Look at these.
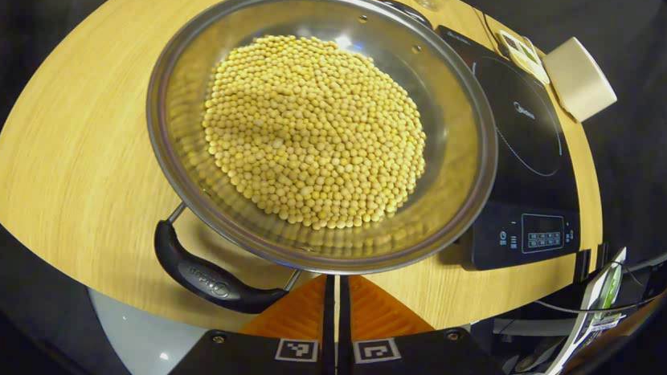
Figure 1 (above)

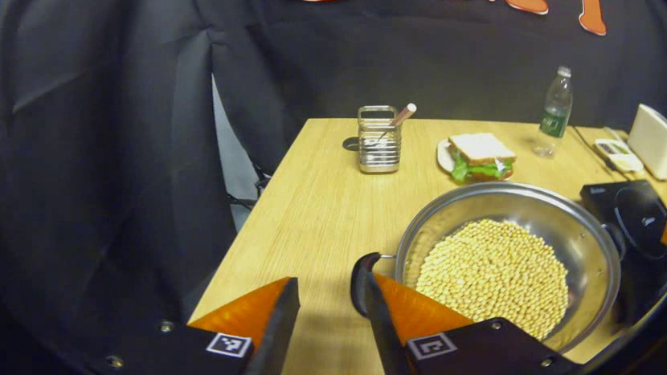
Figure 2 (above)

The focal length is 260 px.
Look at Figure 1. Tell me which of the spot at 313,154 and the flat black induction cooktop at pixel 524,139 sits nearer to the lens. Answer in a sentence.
Looking at the spot at 313,154 and the flat black induction cooktop at pixel 524,139, what sits nearer the lens is the spot at 313,154.
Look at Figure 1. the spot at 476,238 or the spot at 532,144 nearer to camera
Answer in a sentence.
Weighing the spot at 476,238 against the spot at 532,144 for camera distance, the nearer is the spot at 476,238.
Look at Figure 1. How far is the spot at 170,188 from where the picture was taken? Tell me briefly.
The spot at 170,188 sits 17.1 centimetres from the camera.
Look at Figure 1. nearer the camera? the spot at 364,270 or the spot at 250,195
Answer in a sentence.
Between the spot at 364,270 and the spot at 250,195, the one more in the foreground is the spot at 364,270.
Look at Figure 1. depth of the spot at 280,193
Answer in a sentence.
The spot at 280,193 lies at roughly 16.9 centimetres from the camera.
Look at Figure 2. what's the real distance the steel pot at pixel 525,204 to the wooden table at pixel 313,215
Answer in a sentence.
The direct distance between the steel pot at pixel 525,204 and the wooden table at pixel 313,215 works out to 29.5 centimetres.
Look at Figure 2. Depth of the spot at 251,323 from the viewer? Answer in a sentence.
From where the picture was taken, the spot at 251,323 is about 9.2 centimetres away.
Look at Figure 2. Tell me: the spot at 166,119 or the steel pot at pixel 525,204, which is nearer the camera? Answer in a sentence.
The nearer to the camera, of the spot at 166,119 and the steel pot at pixel 525,204, is the steel pot at pixel 525,204.
